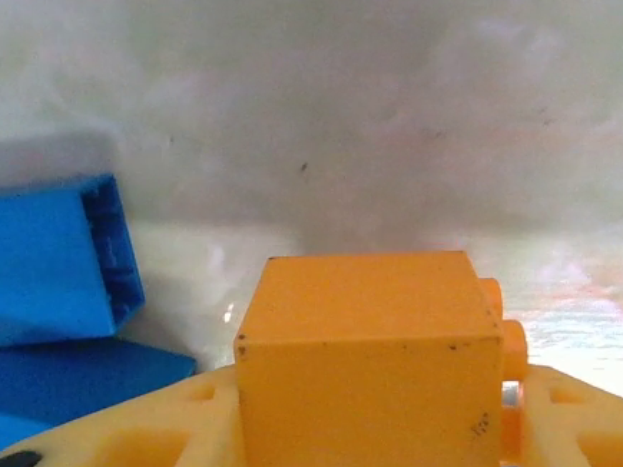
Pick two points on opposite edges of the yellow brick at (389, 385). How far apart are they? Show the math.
Actual span ≈ 3.7 cm
Edge pixels: (237, 390), (502, 382)
Span in the image = √((502 - 237)² + (390 - 382)²) = 265 px
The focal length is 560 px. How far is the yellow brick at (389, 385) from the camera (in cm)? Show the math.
Depth = focal length · actual span / span in the image = 560 · 3.7 / 265 = 7.8 cm
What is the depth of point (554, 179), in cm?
12.1
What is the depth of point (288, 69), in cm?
11.7
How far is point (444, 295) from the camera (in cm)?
9.2
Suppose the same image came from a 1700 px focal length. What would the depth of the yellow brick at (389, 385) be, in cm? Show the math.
Depth = focal length · actual span / span in the image = 1700 · 3.7 / 265 = 23.7 cm
